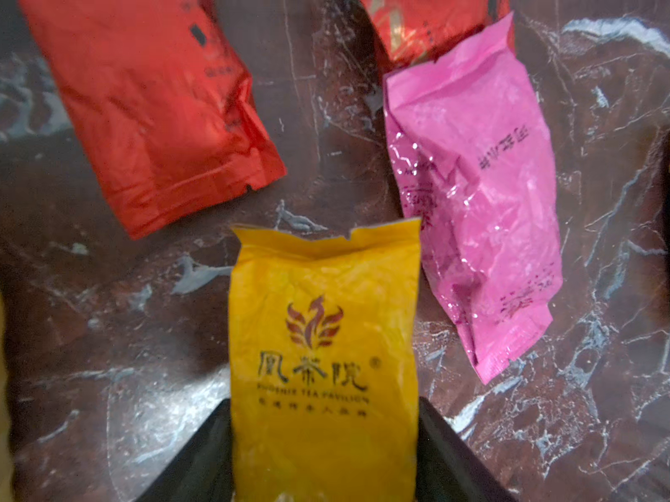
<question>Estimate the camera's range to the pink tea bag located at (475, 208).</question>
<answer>10.2 centimeters</answer>
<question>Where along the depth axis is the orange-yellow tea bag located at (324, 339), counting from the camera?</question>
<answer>7.2 centimeters</answer>
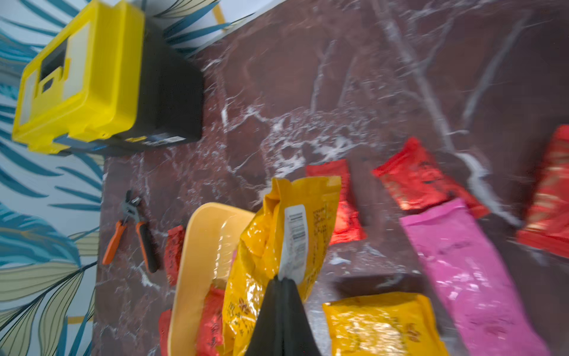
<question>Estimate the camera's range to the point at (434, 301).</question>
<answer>21.5 centimeters</answer>
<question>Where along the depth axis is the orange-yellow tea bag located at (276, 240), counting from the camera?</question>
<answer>8.8 centimeters</answer>
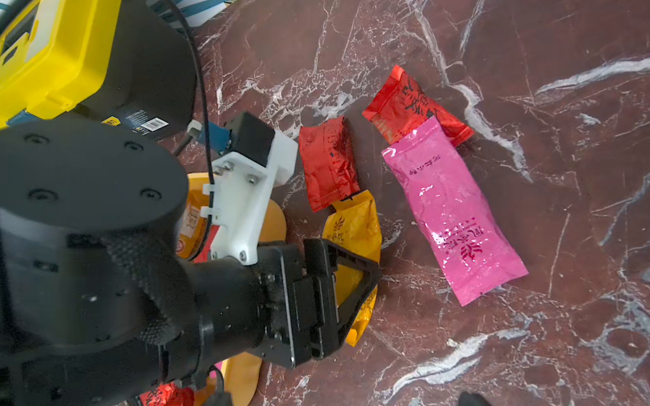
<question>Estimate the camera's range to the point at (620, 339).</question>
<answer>20.4 centimeters</answer>
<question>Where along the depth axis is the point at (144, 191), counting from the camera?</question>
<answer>11.6 centimeters</answer>
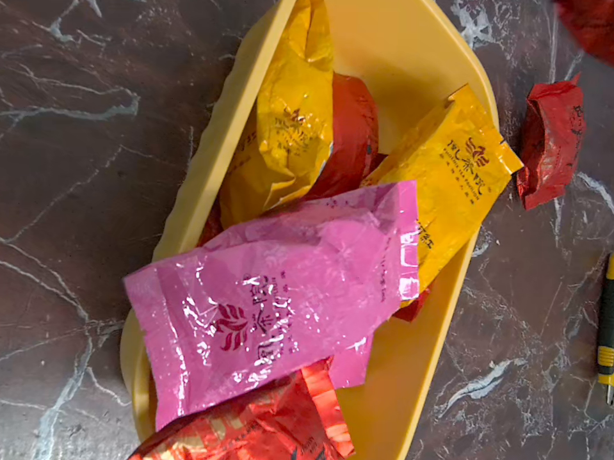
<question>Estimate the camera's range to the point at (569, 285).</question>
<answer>50.2 centimeters</answer>
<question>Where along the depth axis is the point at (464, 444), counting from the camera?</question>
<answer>39.5 centimeters</answer>
